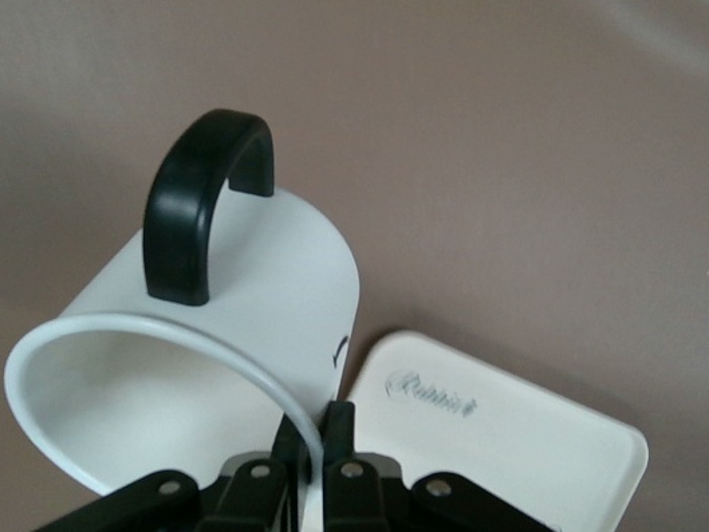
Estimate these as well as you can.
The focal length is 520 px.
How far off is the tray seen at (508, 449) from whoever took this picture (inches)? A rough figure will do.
19
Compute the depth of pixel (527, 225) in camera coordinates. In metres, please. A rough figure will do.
0.46
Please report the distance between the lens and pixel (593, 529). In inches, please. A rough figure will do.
20
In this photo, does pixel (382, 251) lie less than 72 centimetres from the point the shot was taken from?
Yes
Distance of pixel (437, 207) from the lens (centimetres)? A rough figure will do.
44
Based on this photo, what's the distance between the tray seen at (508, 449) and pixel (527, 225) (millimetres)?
207
